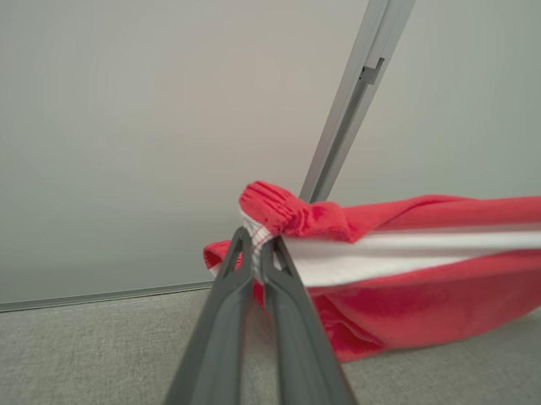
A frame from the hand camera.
Q1. Say which is nearer to the lens: the spot at pixel (173,139) or the spot at pixel (107,248).
A1. spot at pixel (173,139)

Q2. From where this photo was taken, how far away is the spot at pixel (539,72)? [millimeters] Just the number.
A2. 480

Q3. Which is the closer of the two, the spot at pixel (236,61) or the spot at pixel (75,363)?
A3. spot at pixel (75,363)

Q4. What is the distance between the camera and the spot at pixel (313,59)? [millimeters] Just the number.
A4. 357

